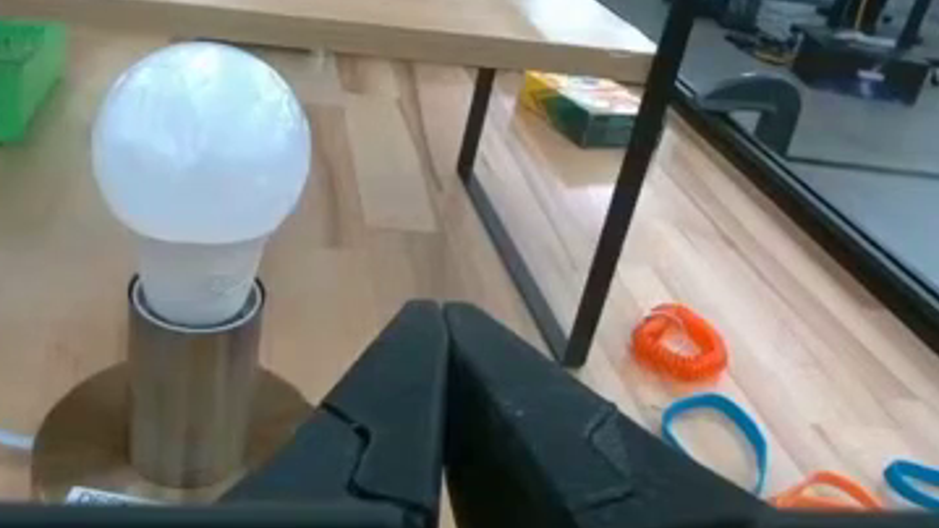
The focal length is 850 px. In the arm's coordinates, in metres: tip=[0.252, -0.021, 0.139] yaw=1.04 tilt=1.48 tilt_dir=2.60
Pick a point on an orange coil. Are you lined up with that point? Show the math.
Orange coil: at (689, 367)
Spot straight below the gripper: below the image
Offset right in the image ~ 0.156 m
Offset up in the image ~ 0.219 m
Image right, in the arm's axes = (cos(yaw), sin(yaw)) = (cos(1.04), sin(1.04)) = (0.506, 0.862)
Image up, in the arm's axes = (-sin(yaw), cos(yaw)) = (-0.862, 0.506)
Move = offset right * image right + offset up * image up = 0.156 * (0.506, 0.862) + 0.219 * (-0.862, 0.506) = (-0.110, 0.245) m
Goal = tip + move = (0.252, -0.021) + (-0.110, 0.245) = (0.142, 0.224) m
Distance to move = sqrt((-0.110)**2 + 0.245**2) = 0.269 m
Lined up (within 0.02 m)? 0.269 >= 0.02, so no
